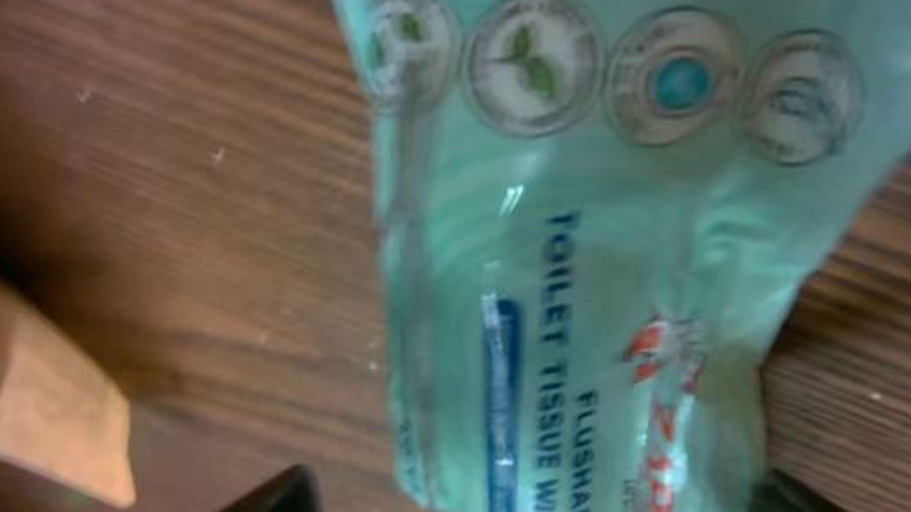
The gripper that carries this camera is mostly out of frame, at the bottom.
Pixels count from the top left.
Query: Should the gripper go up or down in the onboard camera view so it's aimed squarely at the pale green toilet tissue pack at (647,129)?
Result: Up.
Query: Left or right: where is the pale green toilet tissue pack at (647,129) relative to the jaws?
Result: Right, no doubt.
